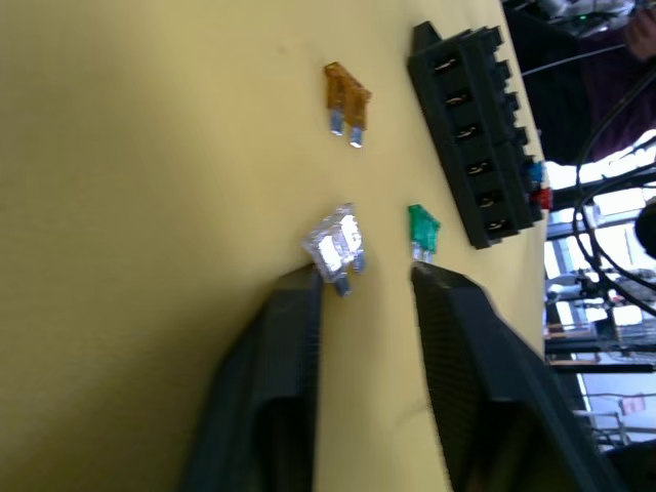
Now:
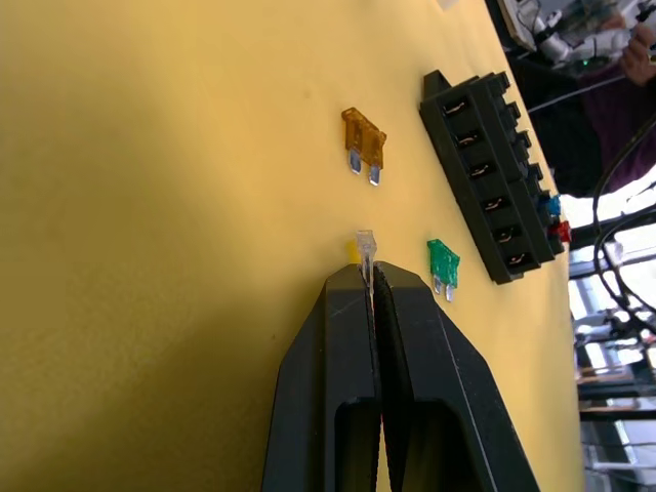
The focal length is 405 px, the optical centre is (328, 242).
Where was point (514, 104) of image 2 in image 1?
[506, 62]
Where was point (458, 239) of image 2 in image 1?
[440, 203]
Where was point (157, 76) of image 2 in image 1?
[113, 21]
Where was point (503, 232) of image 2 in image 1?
[485, 197]
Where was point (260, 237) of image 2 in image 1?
[232, 204]
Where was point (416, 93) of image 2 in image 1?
[405, 46]
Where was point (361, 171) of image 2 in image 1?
[343, 133]
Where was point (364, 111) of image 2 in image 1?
[348, 66]
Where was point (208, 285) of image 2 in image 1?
[174, 257]
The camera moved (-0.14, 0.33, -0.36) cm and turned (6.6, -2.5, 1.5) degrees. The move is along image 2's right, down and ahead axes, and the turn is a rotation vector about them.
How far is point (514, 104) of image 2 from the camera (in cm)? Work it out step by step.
In image 1: (506, 62)
Lens distortion: small
Without the rotation = (506, 62) rotated by (-6.6, 2.5, -1.5) degrees = (515, 108)
Shift in y = 108 - 104 = 4 px, too small to triangulate
Depth by eye ≈ 19.0 cm
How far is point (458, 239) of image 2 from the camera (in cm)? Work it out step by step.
In image 1: (440, 203)
Lens distortion: small
Without the rotation = (440, 203) rotated by (-6.6, 2.5, -1.5) degrees = (458, 246)
Shift in y = 246 - 239 = 7 px, too small to triangulate
Depth by eye ≈ 17.4 cm
